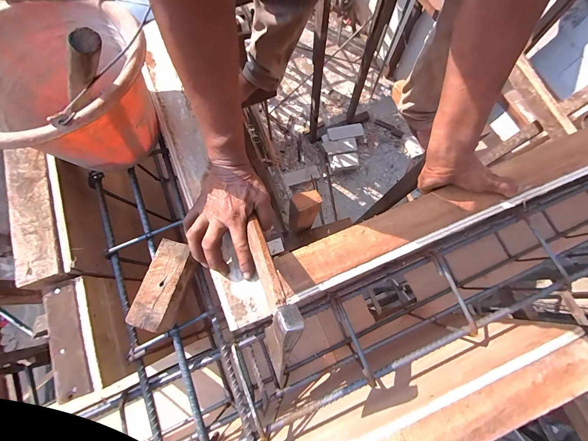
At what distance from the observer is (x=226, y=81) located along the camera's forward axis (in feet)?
1.023

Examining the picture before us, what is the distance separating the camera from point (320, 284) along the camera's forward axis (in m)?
0.391

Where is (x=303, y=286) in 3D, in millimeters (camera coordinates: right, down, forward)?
(14, 97, 391)

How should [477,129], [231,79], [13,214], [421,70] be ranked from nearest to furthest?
[231,79] → [477,129] → [13,214] → [421,70]

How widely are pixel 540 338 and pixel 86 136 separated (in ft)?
2.295

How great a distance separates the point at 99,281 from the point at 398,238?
478 millimetres

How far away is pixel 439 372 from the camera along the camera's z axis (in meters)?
0.425

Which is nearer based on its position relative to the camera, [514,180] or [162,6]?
[162,6]

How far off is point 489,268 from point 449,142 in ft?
1.980

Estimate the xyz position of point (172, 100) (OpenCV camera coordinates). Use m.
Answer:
(-0.212, -0.210, 0.465)

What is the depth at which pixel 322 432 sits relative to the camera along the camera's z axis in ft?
1.316

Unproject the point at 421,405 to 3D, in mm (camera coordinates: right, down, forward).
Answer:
(173, 251, 361)

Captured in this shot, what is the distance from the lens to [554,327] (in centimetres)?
40.6

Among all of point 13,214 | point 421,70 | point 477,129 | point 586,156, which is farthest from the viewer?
point 421,70

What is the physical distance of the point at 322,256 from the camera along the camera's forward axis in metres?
0.400

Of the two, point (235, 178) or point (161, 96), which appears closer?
point (235, 178)

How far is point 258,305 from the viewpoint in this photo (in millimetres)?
374

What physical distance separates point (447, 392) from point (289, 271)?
0.272m

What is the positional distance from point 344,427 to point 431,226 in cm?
32.5

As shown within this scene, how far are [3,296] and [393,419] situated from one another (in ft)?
2.411

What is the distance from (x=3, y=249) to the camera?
5.346 feet

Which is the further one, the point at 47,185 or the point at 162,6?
the point at 47,185

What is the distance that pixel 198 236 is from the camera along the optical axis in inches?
14.46
